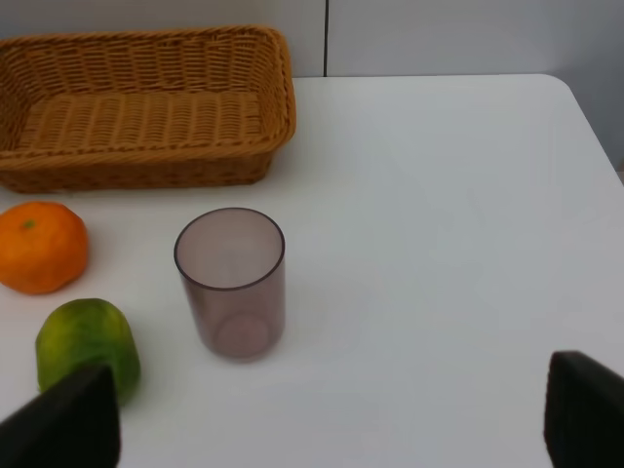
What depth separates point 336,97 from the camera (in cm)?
66.9

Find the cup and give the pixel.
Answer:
(231, 283)

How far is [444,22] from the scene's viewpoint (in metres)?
0.650

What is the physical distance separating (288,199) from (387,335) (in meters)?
0.172

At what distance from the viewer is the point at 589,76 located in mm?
707

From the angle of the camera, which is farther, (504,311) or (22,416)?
(504,311)

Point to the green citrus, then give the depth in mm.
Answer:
[89,341], 369 mm

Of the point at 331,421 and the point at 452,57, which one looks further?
the point at 452,57

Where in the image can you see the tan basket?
[147,166]

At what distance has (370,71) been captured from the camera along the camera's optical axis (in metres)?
0.693

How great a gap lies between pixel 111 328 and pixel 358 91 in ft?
1.374

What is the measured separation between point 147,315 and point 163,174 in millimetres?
136

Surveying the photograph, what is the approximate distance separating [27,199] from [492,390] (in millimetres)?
425

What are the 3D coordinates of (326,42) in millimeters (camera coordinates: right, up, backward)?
(18, 220, -664)

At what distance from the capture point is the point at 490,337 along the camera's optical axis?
0.440 m

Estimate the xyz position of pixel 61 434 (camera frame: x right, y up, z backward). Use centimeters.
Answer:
(-4.0, -3.2, -9.6)

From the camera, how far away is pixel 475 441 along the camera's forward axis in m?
0.384

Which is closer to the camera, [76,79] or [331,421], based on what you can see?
[331,421]

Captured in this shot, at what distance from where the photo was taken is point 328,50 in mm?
671

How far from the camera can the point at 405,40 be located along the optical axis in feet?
2.179
